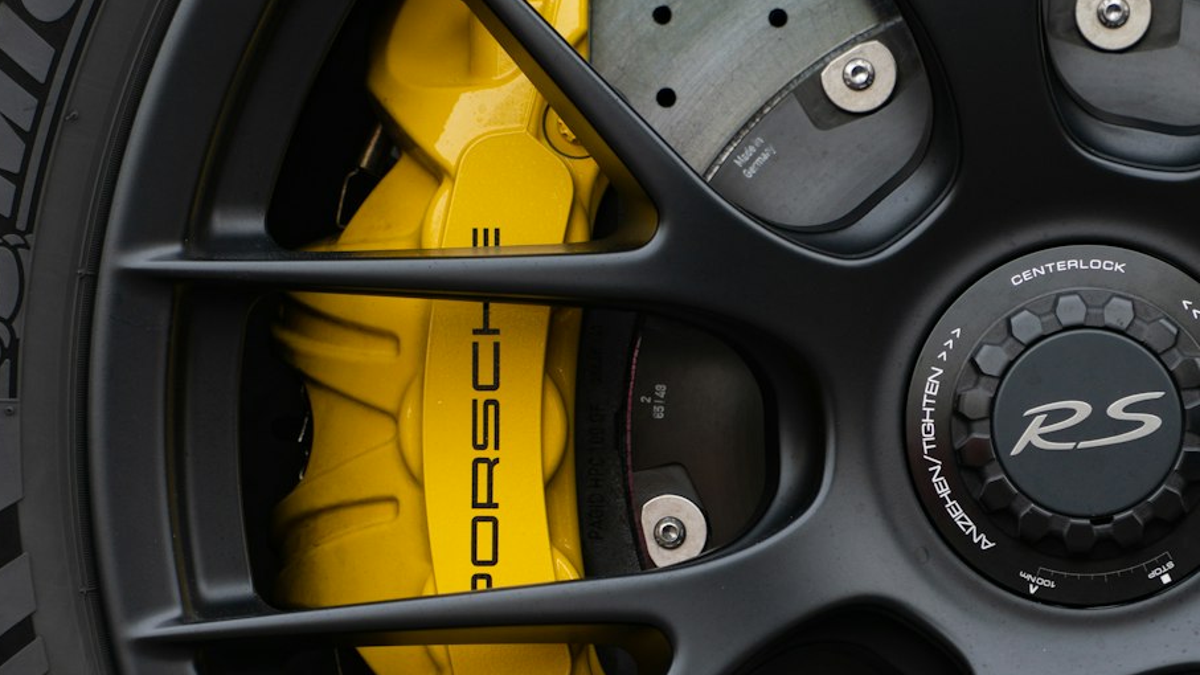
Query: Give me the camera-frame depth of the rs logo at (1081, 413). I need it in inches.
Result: Roughly 30.6 inches.
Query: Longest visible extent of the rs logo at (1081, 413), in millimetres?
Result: Roughly 40 millimetres.
